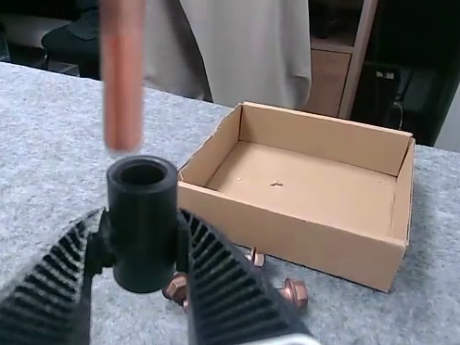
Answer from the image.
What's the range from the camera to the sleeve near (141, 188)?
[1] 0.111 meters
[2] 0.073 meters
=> [1] 0.111 meters
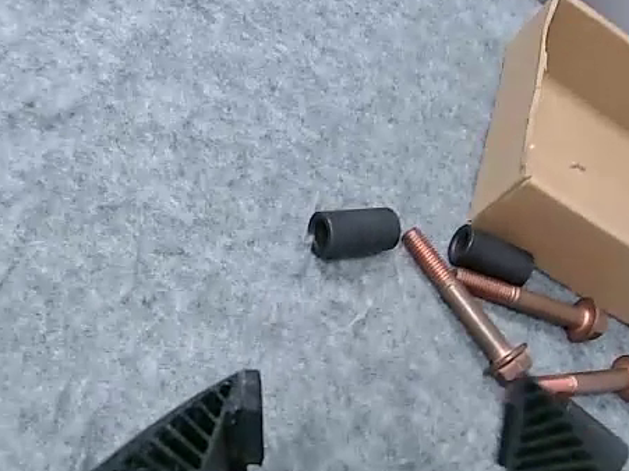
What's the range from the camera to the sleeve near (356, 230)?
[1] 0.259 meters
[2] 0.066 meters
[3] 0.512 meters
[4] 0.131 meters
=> [1] 0.259 meters
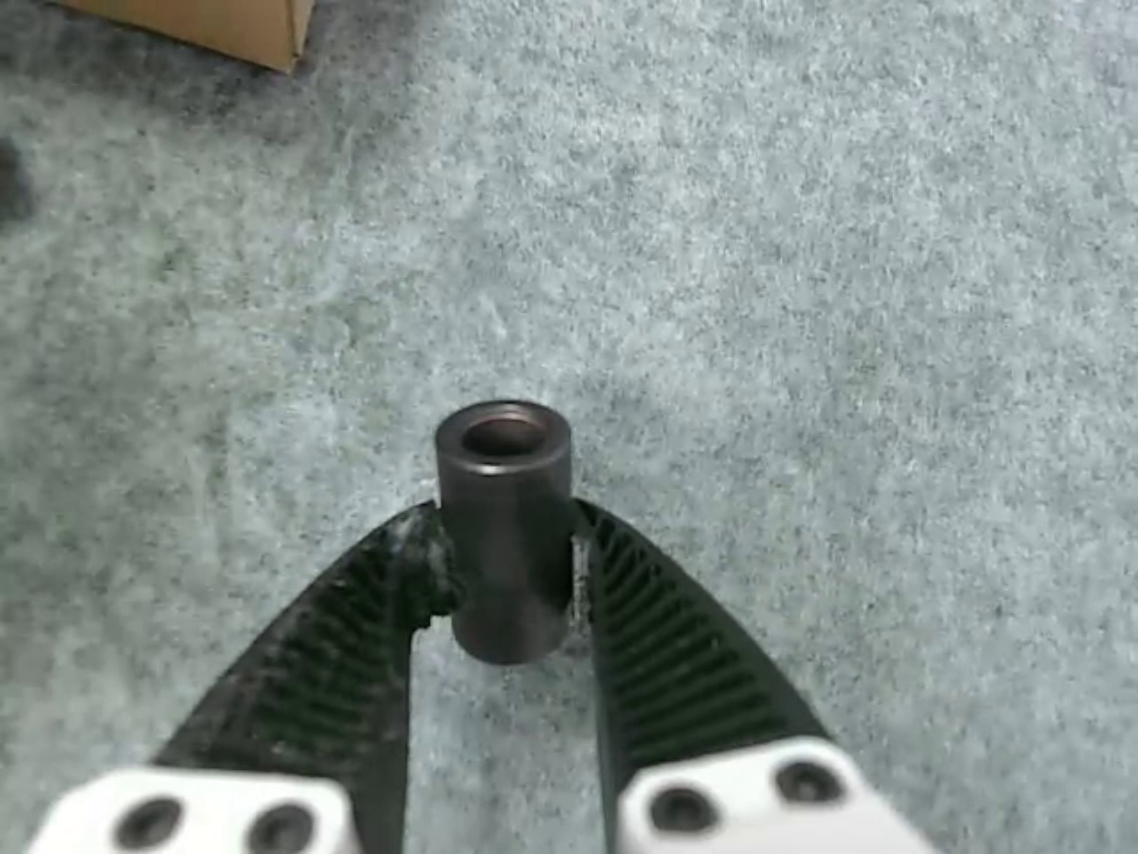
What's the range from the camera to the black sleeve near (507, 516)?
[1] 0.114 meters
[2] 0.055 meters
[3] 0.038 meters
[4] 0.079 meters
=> [1] 0.114 meters
